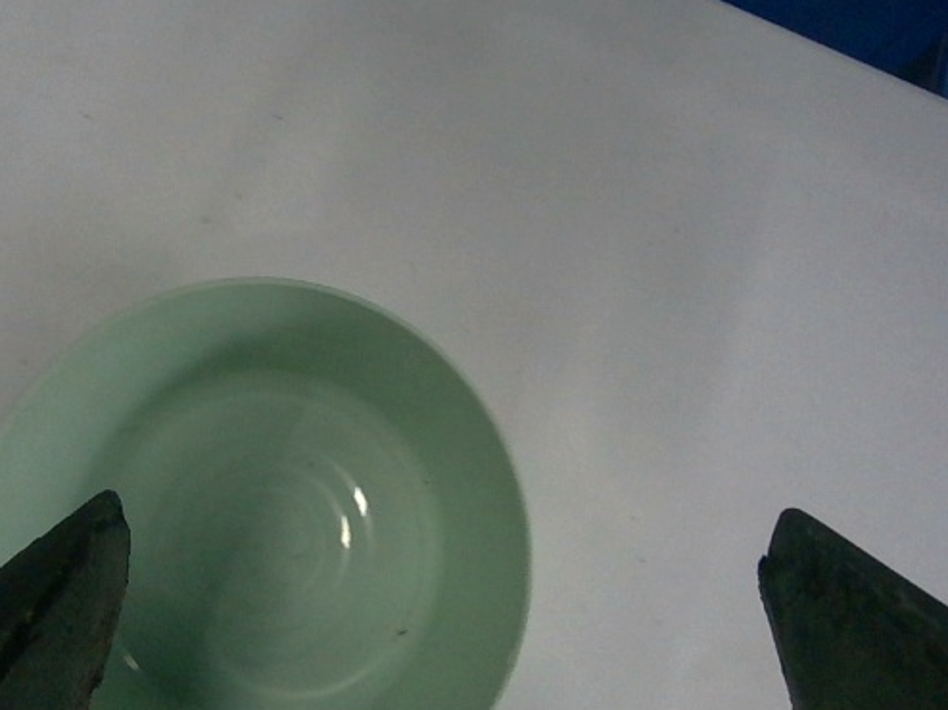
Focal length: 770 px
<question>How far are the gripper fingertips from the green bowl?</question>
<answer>around 4.5 inches</answer>
